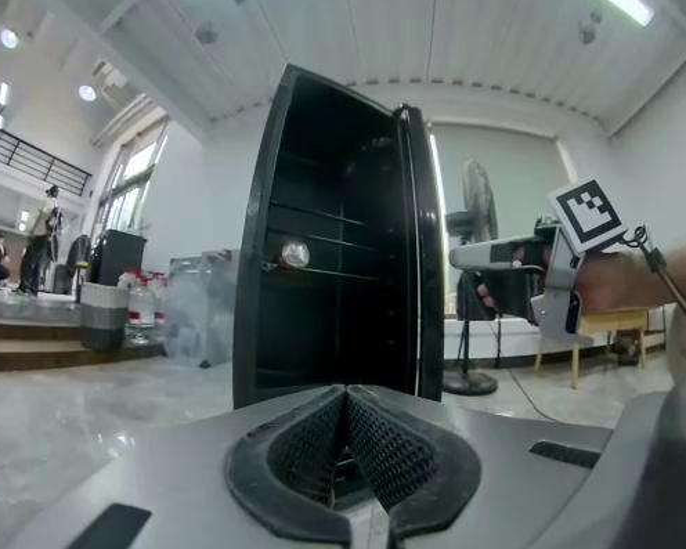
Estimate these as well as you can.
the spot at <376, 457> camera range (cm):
7.4
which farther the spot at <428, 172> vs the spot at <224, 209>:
spot at <224, 209>
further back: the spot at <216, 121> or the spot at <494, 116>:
spot at <216, 121>
